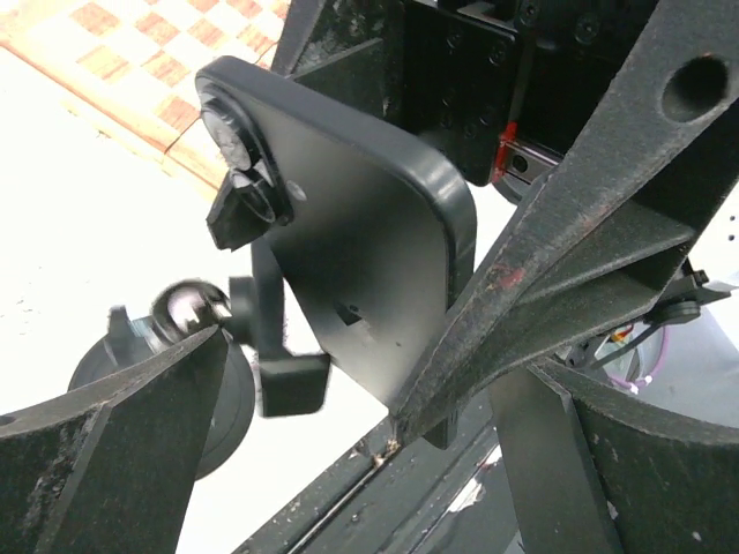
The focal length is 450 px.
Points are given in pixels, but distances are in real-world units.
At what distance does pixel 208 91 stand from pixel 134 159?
30.4 cm

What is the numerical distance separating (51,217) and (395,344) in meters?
0.302

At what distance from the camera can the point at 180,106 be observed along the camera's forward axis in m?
0.355

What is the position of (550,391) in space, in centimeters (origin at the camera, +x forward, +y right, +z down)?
(9.4, 3.7, 2.3)

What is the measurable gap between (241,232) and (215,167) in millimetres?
244

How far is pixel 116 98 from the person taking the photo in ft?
1.089

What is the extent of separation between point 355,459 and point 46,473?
30.5 cm

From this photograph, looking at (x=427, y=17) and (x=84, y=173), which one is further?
(x=84, y=173)

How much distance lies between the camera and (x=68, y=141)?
1.080 ft

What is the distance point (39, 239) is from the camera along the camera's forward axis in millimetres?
297

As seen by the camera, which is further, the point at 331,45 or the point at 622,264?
the point at 331,45

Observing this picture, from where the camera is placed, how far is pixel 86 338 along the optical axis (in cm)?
29.0

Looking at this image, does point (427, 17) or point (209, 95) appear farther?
point (427, 17)

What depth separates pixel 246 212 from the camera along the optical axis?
5.13 inches

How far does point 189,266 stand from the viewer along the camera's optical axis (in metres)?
0.340

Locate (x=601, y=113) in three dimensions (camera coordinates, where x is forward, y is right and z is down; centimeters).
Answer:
(7.6, 3.9, -2.8)

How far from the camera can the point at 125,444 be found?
9.0cm

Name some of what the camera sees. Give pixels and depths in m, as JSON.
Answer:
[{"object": "phone", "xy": [359, 266], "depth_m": 0.100}]
